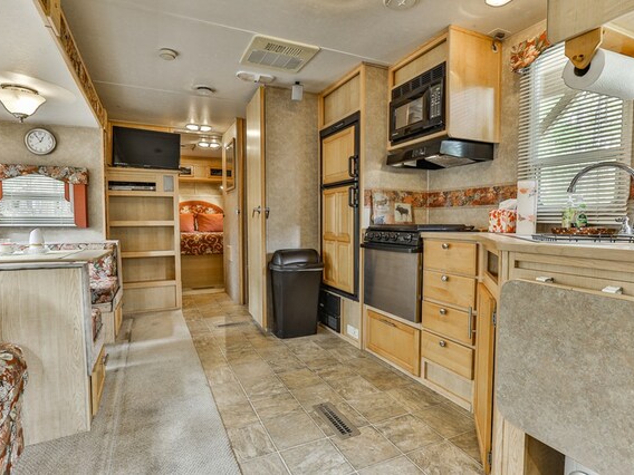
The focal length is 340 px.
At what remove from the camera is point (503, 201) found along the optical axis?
2.49 metres

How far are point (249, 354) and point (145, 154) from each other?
2.98 meters

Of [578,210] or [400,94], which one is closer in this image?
[578,210]

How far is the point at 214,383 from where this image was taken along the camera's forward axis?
2.43 m

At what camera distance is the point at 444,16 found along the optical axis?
2300 mm

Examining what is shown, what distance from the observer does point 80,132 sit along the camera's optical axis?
3.75 metres

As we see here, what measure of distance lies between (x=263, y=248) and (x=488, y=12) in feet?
8.51

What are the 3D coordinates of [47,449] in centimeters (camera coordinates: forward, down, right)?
(168, 107, -136)

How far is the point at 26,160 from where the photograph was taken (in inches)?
140

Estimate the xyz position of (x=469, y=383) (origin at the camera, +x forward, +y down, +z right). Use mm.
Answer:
(2103, 880, 916)

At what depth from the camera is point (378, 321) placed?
288 centimetres

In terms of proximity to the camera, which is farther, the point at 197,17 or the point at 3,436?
the point at 197,17

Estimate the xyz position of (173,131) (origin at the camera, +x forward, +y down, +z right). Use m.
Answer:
(5.14, -1.62, -2.19)

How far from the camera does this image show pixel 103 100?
3873 millimetres

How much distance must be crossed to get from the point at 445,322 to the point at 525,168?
1.21 m

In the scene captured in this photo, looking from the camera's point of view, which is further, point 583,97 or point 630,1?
point 583,97

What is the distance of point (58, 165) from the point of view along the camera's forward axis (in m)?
3.65

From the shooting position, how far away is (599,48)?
1.33 meters

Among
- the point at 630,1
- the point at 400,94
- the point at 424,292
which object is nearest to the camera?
the point at 630,1

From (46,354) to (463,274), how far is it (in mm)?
2369

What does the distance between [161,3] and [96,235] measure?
2762mm

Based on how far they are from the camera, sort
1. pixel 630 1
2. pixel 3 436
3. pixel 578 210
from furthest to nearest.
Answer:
pixel 578 210, pixel 3 436, pixel 630 1

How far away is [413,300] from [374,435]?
935 mm
